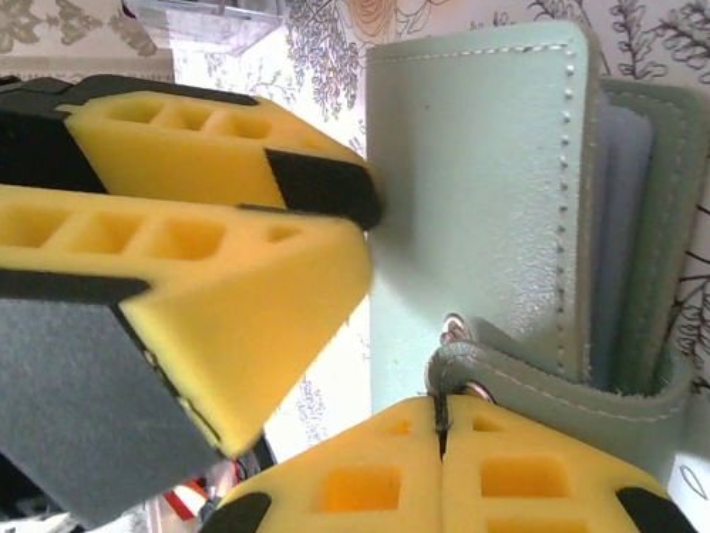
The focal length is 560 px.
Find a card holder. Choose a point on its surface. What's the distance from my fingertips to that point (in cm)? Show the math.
Where the fingertips would meet: at (442, 425), depth ≈ 9.3 cm
Card holder: at (485, 131), depth ≈ 8.7 cm
Ahead = object depth − fingertip depth = 8.7 − 9.3 = -0.6 cm
Right of the fingertips ≈ 0.7 cm
Down from the fingertips ≈ -4.8 cm
Distance = √(ahead² + right² + down²) = √((-0.6)² + 0.7² + (-4.8)²) = 4.9 cm
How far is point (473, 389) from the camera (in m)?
0.090
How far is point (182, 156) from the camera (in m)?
0.114
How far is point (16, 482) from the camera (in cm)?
10.4
